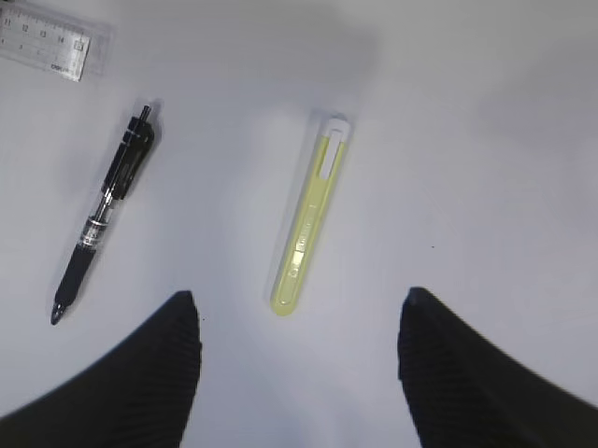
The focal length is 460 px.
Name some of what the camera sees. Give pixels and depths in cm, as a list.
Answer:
- yellow-green knife [310,215]: 27.9 cm

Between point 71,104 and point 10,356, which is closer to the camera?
point 71,104

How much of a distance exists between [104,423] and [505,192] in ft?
0.901

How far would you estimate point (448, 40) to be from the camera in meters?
0.272

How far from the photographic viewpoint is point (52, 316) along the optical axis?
0.930ft

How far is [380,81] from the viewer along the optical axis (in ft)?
0.901

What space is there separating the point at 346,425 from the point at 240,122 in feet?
0.696

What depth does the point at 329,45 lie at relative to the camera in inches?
10.65

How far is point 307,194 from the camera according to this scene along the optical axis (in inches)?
10.89

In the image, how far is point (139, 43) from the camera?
0.877 ft

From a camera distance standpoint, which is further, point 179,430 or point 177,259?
point 177,259

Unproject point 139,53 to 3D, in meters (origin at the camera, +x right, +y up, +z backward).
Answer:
(-0.093, 0.089, -0.268)

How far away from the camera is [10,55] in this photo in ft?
0.867

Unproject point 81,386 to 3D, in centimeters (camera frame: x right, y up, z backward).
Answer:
(-3.5, -2.9, -7.5)

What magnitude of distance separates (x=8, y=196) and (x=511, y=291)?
319 millimetres

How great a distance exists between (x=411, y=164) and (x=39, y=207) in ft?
0.749

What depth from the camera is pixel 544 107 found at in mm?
280

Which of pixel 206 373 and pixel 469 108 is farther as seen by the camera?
pixel 206 373
